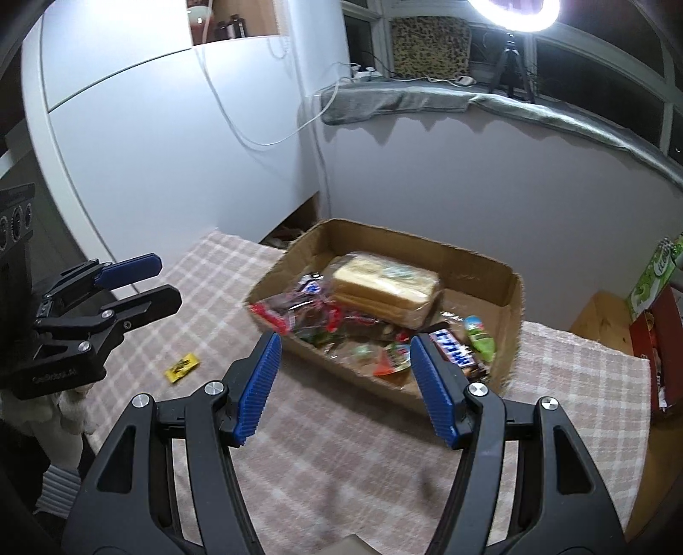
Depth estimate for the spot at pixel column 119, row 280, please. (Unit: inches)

5.8 in

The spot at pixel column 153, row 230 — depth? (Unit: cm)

39.1 cm

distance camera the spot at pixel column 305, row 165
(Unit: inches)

29.0 in

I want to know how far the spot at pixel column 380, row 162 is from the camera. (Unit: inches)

26.1 in

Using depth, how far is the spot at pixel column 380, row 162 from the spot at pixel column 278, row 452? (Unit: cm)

67.4 cm

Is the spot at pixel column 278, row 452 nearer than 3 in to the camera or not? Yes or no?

no

